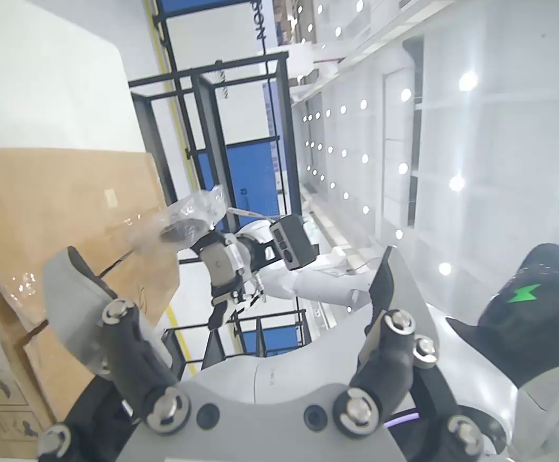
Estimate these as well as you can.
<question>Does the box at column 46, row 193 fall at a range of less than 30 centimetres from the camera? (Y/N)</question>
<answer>Y.</answer>
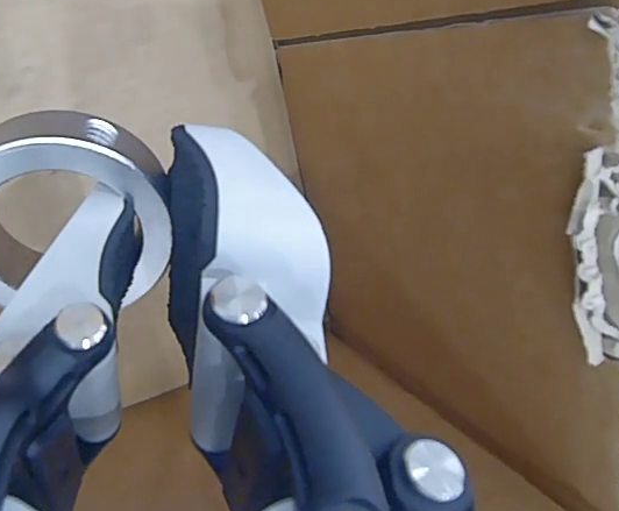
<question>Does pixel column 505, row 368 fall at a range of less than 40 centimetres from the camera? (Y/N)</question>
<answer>Y.</answer>
